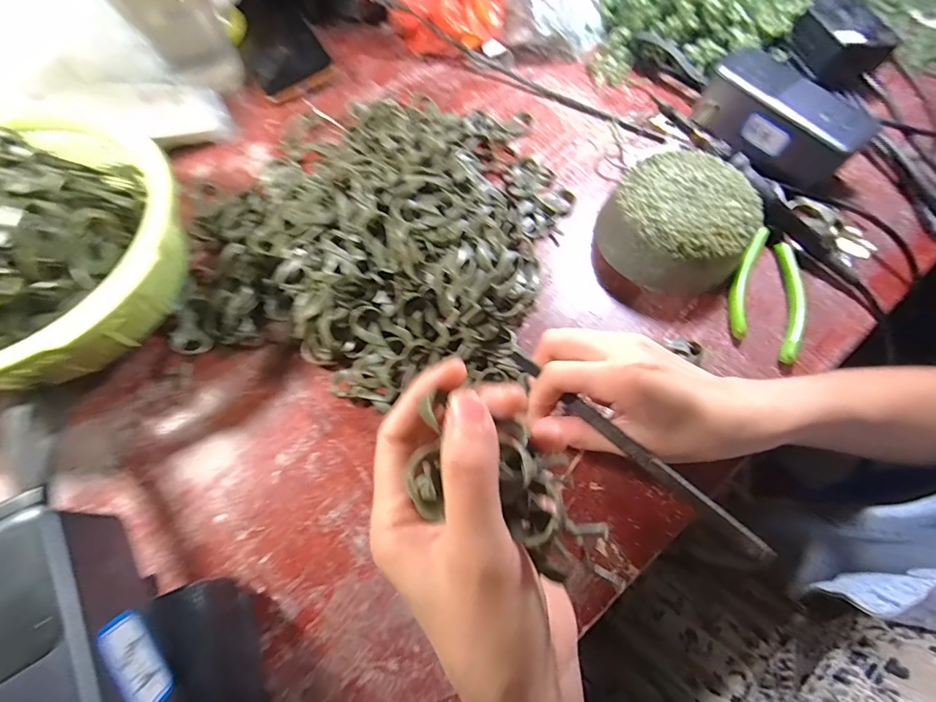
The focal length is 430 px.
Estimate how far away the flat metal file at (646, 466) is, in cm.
23.0
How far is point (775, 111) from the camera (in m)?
0.345
